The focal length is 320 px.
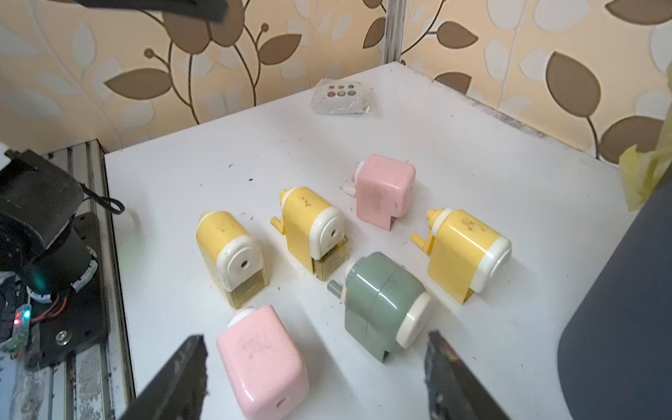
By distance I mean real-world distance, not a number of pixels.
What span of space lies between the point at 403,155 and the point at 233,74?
403 millimetres

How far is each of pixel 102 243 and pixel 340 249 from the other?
32.5 centimetres

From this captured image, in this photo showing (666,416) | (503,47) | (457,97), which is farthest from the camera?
(457,97)

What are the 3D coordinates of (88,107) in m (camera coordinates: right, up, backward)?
(-0.459, 0.177, -0.553)

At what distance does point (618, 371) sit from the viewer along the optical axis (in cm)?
25.0

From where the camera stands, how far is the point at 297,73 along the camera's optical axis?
76.0 centimetres

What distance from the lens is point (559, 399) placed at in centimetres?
31.7

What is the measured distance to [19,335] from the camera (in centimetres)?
32.5

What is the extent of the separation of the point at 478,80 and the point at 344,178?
389 mm

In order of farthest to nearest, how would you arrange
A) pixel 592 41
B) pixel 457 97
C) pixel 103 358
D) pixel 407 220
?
pixel 457 97 → pixel 592 41 → pixel 407 220 → pixel 103 358

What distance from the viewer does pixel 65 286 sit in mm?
364

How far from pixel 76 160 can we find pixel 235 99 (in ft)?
1.059

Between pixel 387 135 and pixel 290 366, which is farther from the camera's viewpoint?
pixel 387 135

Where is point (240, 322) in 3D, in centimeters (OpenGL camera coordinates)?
(-8.1, -8.7, -27.9)

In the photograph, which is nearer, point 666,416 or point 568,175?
point 666,416

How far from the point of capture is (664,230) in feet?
0.676

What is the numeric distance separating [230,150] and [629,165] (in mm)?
532

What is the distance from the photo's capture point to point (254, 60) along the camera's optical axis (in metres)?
0.681

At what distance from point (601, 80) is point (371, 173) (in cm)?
41.9

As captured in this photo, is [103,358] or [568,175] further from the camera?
[568,175]

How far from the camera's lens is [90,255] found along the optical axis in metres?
0.388

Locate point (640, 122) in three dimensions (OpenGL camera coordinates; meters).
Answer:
(0.460, 0.127, -0.510)

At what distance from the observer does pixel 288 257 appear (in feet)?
1.385
